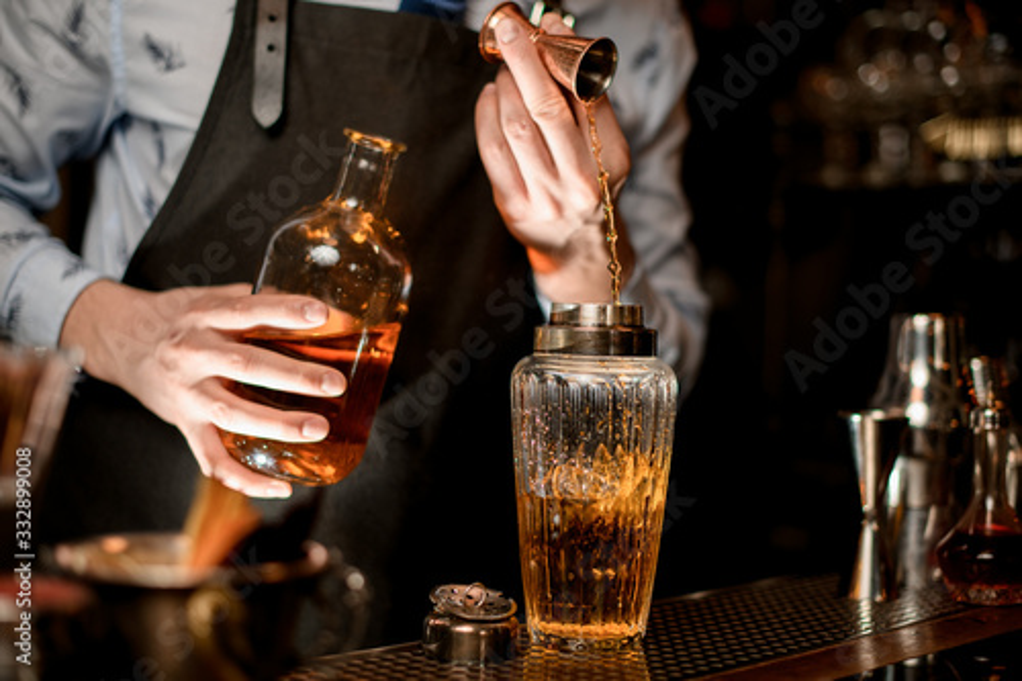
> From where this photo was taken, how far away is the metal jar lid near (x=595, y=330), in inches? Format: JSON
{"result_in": 37.8}
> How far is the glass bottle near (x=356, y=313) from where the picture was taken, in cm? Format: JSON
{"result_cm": 105.8}
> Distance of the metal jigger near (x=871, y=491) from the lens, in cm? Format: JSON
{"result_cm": 112.8}
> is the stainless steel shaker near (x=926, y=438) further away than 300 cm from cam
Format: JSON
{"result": false}
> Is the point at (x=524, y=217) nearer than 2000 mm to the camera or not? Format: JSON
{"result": true}
